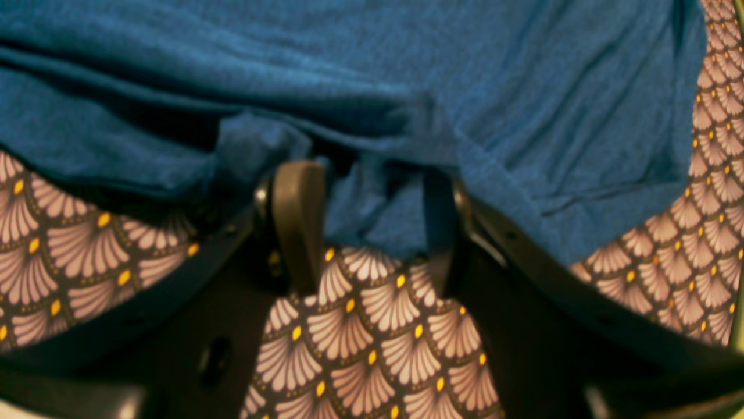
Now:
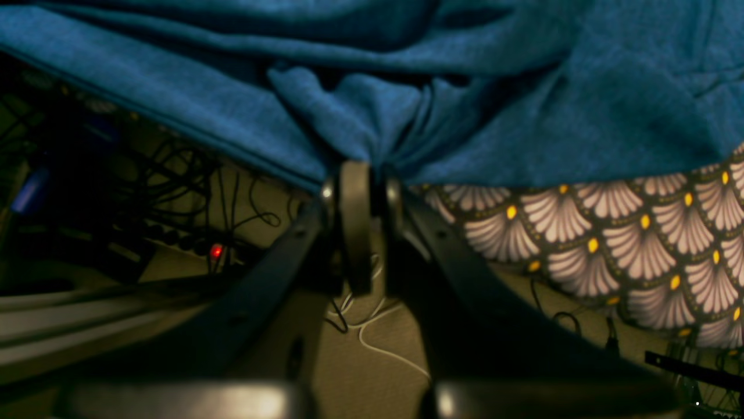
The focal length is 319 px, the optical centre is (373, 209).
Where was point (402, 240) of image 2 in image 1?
on the gripper
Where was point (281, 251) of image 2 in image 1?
on the gripper
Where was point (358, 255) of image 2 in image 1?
on the gripper
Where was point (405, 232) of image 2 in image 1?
on the gripper
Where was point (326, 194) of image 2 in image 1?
on the gripper
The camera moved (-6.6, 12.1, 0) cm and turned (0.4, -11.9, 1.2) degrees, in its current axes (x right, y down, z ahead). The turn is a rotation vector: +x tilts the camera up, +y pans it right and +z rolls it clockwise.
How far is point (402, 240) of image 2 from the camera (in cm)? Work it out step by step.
Same point in image 1: it moves with the camera, so can't triangulate
Depth by eye ≈ 8.5 cm
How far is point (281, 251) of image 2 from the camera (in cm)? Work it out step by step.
Same point in image 1: it moves with the camera, so can't triangulate
Depth by eye ≈ 7.7 cm
